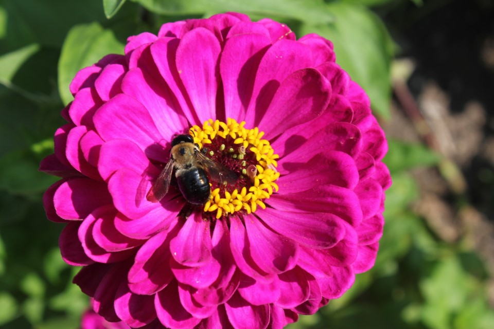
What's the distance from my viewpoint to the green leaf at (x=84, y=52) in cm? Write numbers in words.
Twenty-five centimetres.

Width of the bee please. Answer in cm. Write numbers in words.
Two centimetres.

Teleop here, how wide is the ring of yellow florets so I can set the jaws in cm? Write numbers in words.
Three centimetres.

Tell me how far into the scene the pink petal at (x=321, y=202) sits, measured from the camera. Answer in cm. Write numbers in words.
Twenty-three centimetres.

